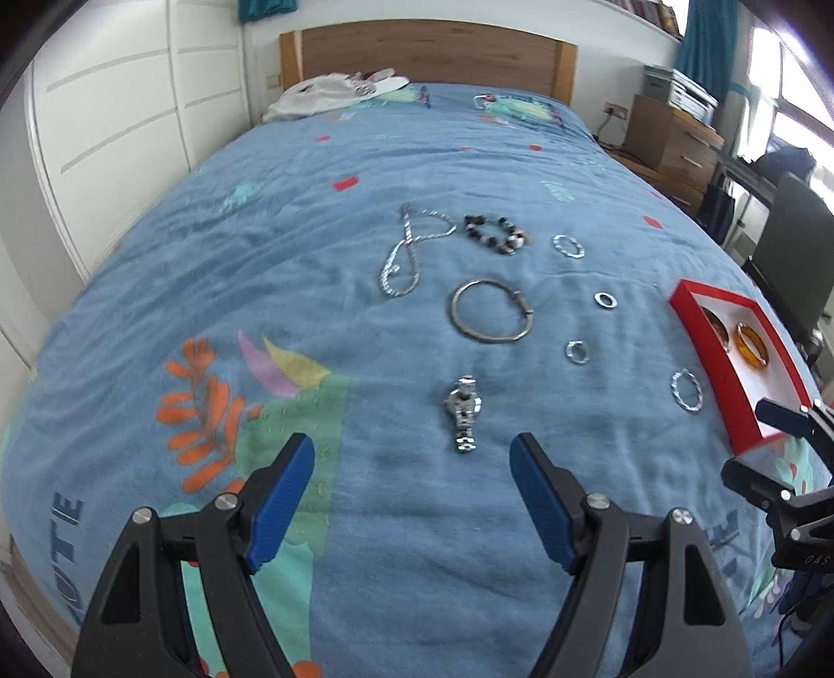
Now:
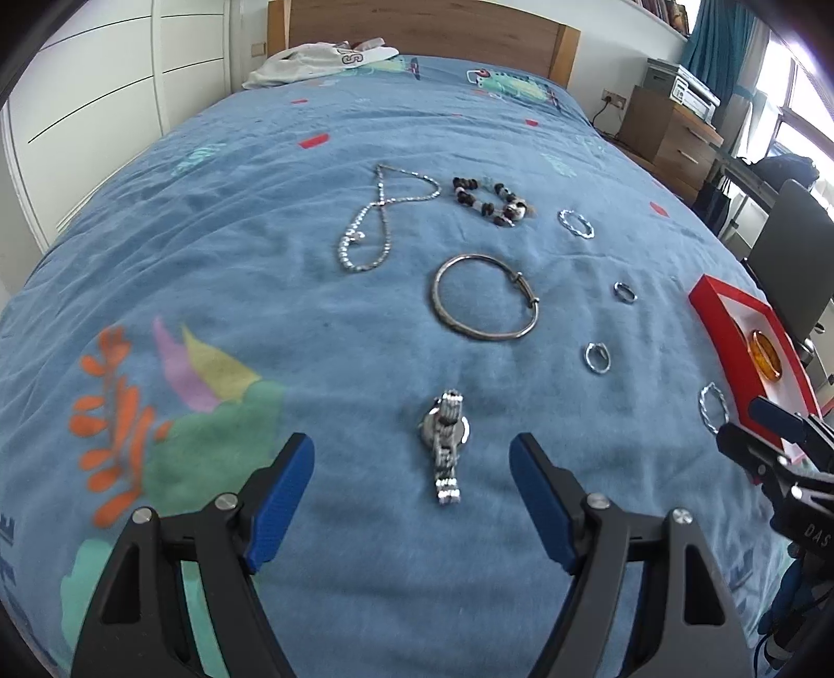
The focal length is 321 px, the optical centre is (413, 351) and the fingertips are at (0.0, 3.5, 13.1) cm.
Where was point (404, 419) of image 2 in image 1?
[434, 397]
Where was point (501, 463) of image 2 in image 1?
[503, 426]
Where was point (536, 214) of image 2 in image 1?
[532, 242]
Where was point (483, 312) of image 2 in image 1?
[489, 322]
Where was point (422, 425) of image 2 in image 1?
[447, 401]
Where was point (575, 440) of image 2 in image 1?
[558, 410]
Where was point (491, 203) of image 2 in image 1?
[495, 236]
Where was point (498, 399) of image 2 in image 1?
[500, 383]
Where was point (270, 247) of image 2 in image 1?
[326, 278]
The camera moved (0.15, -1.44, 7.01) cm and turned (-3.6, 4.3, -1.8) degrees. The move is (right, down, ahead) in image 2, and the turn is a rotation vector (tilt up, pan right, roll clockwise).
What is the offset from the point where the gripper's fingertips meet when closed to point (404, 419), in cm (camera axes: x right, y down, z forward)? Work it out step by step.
Same point in image 1: (434, 397)
Lens distortion: small
Corrected for the turn = (434, 397) rotated by (3.6, -4.3, 1.8) degrees = (409, 377)
Shift in y = 377 - 419 = -42 px
Pixels from centre = 377 - 351 = 26 px
Depth = (focal length * move down - pixels from centre * move ahead) / shift = (321 * (-1.44) - 26 * 7.01) / (-42) = (-462.24 - 182.26) / (-42) = -644.5 / (-42) = 15.3 cm
Right of the camera = (x - centre x) * depth / focal length = (404 - 413) * 15.3 / 321 = -0.4 cm
Down from the camera = (y - centre y) * depth / focal length = (419 - 351) * 15.3 / 321 = 3.2 cm
Offset = (right, down, depth) - fingertips = (-0.4, 3.2, 15.3) - (0.0, 3.5, 13.1) = (-0.4, -0.3, 2.2) cm
If I closed now, would that point be between the fingertips? no
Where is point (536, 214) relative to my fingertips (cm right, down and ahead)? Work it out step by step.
Same point in image 1: (532, 242)
Lens distortion: large, but it mostly cancels out here
Corrected for the turn = (532, 242) rotated by (3.6, -4.3, 1.8) degrees = (511, 226)
Shift in x = 511 - 536 = -25 px
Pixels from centre = 511 - 413 = 98 px
Depth = (focal length * move right - pixels from centre * move ahead) / shift = (321 * 0.15 - 98 * 7.01) / (-25) = (48.15 - 686.98) / (-25) = -638.83 / (-25) = 25.6 cm
Right of the camera: about 11.1 cm
Down from the camera: about -12.4 cm
Offset = (right, down, depth) - fingertips = (11.1, -12.4, 25.6) - (0.0, 3.5, 13.1) = (11.1, -15.9, 12.5) cm
If I closed now, would that point be between the fingertips? no
